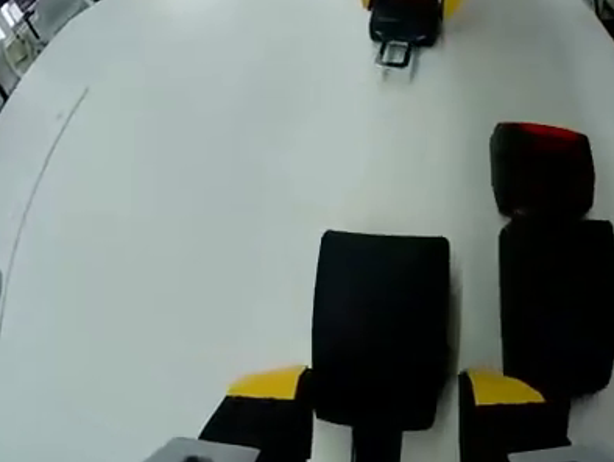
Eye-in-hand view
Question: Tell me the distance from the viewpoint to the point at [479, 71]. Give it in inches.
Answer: ~7.0 inches.

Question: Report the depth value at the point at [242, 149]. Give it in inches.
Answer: ~7.7 inches.

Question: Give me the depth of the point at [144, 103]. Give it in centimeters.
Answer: ~24.3 centimeters.

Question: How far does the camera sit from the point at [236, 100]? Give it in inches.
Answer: ~8.4 inches.

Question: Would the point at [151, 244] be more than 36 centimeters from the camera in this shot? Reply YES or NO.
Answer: NO.

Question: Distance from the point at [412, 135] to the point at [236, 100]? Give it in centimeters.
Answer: ~12.2 centimeters.

